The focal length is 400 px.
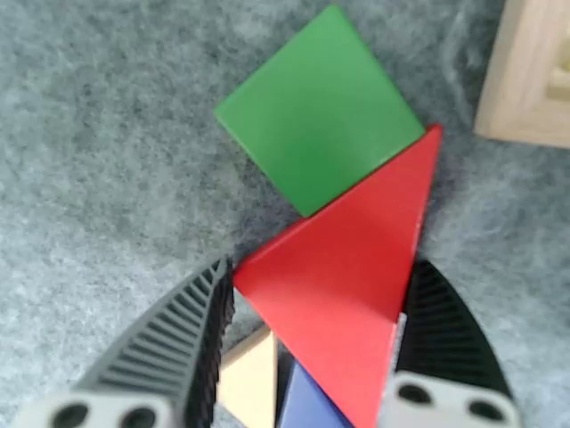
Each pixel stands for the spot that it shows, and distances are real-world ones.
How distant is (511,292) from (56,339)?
0.483ft

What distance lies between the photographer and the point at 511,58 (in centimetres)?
8.9

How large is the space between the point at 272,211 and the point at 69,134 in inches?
2.36

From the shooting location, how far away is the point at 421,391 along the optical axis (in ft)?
0.246

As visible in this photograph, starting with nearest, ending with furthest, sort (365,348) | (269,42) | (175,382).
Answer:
(175,382)
(269,42)
(365,348)

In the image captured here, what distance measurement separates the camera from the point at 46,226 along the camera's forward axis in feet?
0.401

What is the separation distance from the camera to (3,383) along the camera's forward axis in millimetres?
145

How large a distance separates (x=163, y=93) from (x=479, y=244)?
0.098 meters

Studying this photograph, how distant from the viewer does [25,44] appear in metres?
0.103

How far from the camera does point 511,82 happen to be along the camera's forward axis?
9.1 cm

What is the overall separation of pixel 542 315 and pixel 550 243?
0.023 meters

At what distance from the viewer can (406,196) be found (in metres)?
0.108

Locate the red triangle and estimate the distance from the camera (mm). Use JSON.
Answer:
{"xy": [344, 321], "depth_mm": 125}

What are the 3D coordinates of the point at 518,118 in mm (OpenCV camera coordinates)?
(55, -23, 94)

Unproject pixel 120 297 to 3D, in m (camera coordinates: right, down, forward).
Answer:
(-0.052, 0.026, 0.130)

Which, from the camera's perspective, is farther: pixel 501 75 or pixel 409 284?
pixel 409 284

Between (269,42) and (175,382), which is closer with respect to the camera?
(175,382)

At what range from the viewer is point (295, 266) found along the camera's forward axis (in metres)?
0.119
